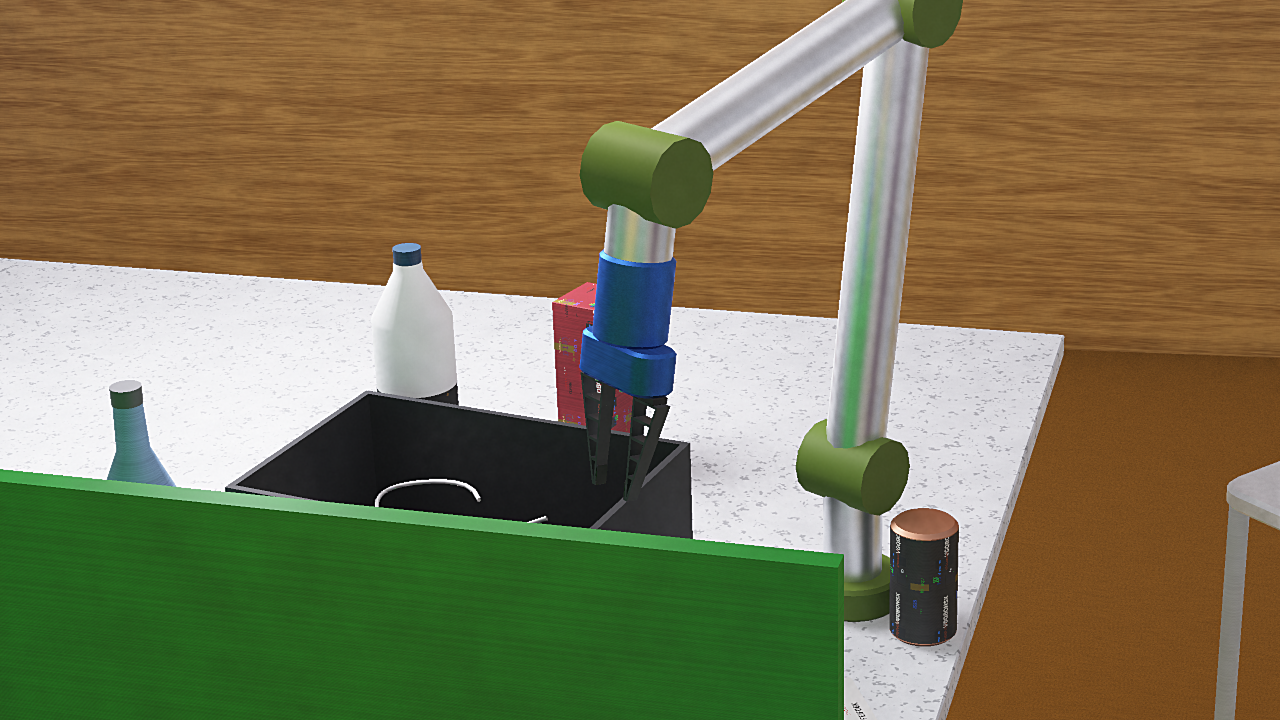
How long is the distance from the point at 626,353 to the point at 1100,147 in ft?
9.51

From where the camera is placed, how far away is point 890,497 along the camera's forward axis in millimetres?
2246

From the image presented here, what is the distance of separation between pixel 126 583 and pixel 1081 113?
3276 mm

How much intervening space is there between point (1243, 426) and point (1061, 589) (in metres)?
0.80

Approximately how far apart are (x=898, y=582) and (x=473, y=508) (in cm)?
48.0

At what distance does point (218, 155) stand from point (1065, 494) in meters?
2.04

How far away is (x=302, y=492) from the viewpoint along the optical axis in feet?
7.64

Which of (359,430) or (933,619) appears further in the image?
(359,430)

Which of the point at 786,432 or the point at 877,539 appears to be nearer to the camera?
the point at 877,539

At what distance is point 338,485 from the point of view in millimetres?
2392

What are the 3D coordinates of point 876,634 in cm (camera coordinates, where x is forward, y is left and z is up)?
(224.7, -23.4, -27.1)

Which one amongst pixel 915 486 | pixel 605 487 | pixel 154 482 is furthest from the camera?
pixel 915 486

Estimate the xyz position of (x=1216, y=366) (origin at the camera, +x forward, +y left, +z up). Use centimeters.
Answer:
(470.5, -119.2, -1.3)

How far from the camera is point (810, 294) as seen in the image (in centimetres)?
488.2

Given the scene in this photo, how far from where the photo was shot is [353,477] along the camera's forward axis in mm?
2417

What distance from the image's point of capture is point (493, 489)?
7.857 ft

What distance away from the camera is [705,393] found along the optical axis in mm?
2828

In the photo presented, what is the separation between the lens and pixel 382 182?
497.5cm

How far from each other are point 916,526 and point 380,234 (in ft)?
9.79

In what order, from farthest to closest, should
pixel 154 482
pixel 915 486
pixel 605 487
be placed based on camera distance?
1. pixel 915 486
2. pixel 605 487
3. pixel 154 482

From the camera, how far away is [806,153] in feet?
15.63

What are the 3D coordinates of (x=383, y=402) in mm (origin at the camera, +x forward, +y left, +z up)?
(2417, 272, -45)

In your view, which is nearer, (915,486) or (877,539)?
(877,539)
